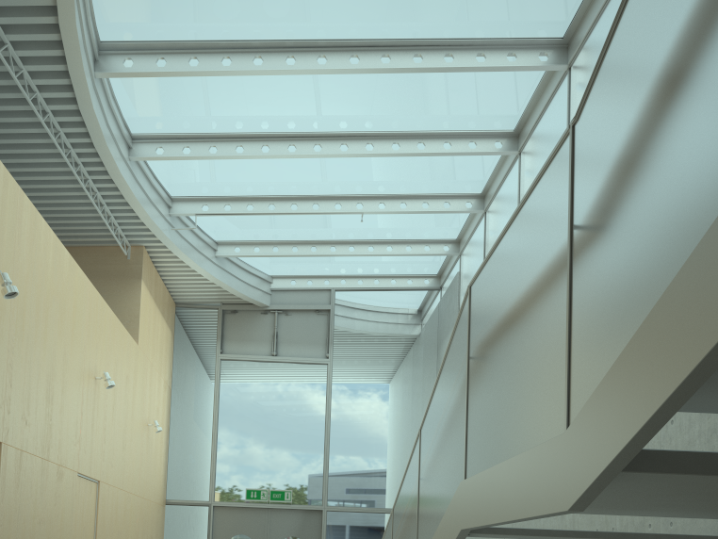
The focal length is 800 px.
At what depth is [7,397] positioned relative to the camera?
6167 mm

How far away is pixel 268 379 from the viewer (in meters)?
14.2

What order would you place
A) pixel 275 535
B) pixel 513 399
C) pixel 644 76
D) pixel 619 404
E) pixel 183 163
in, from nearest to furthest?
pixel 619 404 < pixel 644 76 < pixel 513 399 < pixel 183 163 < pixel 275 535

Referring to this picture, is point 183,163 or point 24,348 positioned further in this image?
point 183,163

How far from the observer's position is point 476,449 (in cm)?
373

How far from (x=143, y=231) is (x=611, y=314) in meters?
9.69

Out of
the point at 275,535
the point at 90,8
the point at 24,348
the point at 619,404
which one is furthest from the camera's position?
the point at 275,535

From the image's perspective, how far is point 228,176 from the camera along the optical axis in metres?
10.9

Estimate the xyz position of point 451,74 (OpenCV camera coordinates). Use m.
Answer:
(0.92, -1.86, 9.02)

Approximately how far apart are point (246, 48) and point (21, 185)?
3291 mm

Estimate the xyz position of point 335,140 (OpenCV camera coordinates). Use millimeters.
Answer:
(-278, -1410, 10062)

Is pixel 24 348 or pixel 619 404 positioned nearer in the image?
pixel 619 404

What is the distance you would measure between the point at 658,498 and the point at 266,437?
11408 mm

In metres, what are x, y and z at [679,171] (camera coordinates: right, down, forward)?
(0.72, -0.20, 1.98)

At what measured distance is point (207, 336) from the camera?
1439cm

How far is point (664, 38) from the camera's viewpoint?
2.18m

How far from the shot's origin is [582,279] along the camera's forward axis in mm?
2539

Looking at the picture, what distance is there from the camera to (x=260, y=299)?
14397 millimetres

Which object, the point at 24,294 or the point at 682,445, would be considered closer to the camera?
the point at 682,445

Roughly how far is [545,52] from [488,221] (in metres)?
3.24

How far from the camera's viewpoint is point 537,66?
8532mm

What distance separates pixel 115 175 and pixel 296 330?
5.76m

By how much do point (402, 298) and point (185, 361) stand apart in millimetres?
4056
